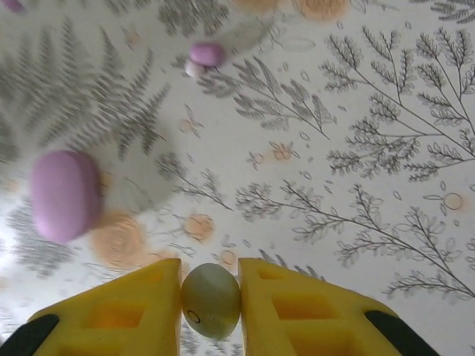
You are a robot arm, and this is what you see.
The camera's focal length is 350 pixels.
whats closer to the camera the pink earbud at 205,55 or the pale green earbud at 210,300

The pale green earbud is nearer.

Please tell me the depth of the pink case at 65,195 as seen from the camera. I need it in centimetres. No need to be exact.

Estimated at 21 centimetres.

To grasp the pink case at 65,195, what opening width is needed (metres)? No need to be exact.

roughly 0.04 metres

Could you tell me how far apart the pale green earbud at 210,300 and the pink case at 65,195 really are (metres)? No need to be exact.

Around 0.16 metres.

